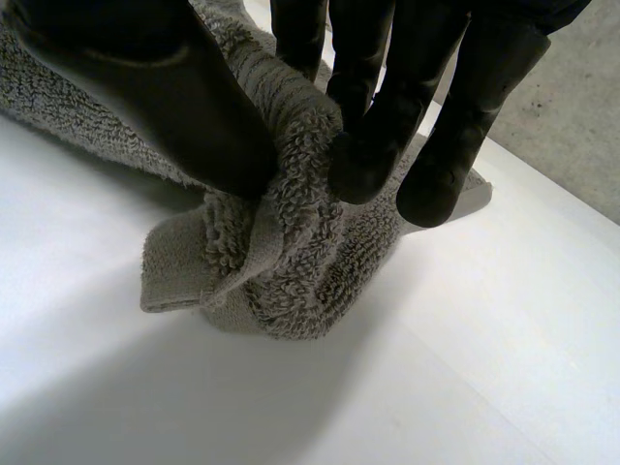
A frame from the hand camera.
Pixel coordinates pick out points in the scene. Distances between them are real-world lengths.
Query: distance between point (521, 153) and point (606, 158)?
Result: 4.3 inches
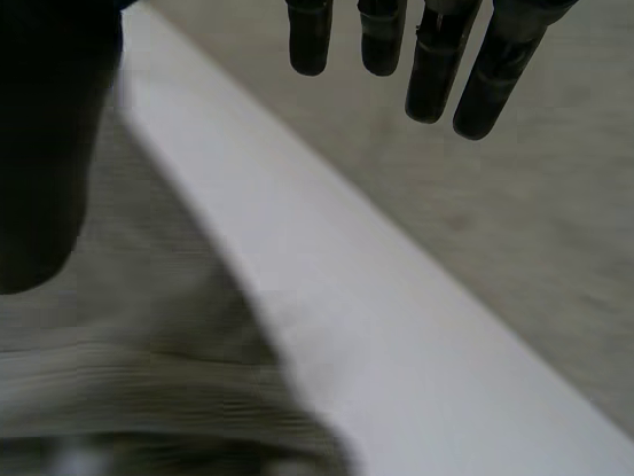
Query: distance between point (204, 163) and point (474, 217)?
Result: 15.4 inches
